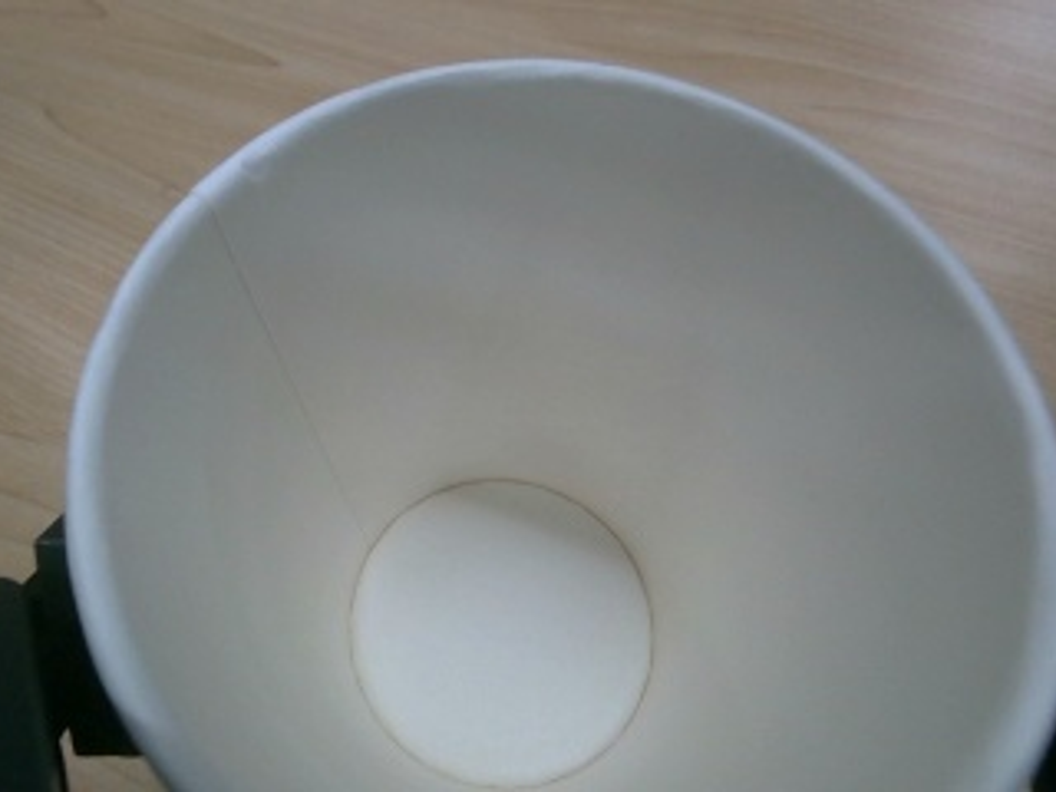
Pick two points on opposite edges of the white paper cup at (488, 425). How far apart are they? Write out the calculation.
Actual size ≈ 8.7 cm
Edges: (74, 425), (1051, 425)
Size in the image = 1051 − 74 = 977 px
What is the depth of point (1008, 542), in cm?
6.3
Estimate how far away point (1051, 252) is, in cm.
19.8
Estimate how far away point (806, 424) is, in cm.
8.6
